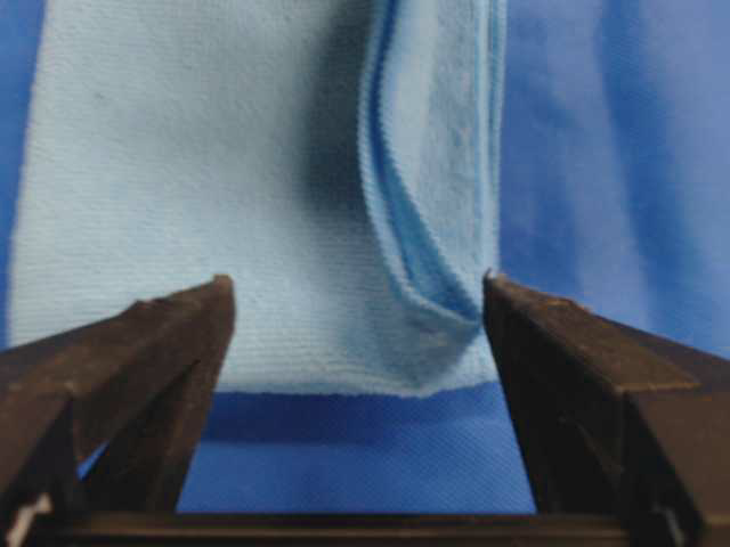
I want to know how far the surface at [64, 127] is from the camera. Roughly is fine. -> Approximately 21 centimetres
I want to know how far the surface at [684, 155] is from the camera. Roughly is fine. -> Approximately 20 centimetres
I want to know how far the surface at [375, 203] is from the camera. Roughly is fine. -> Approximately 19 centimetres
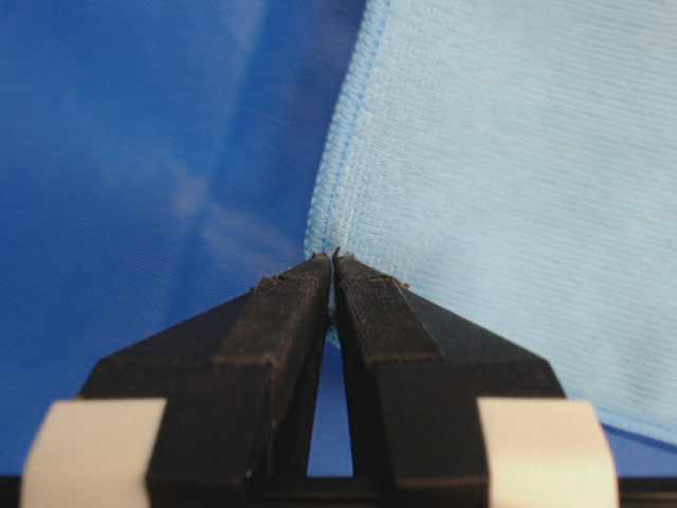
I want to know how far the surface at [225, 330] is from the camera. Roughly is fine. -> Approximately 10 centimetres
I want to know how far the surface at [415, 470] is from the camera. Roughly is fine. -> Approximately 7 centimetres
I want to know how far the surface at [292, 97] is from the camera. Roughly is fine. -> Approximately 19 centimetres
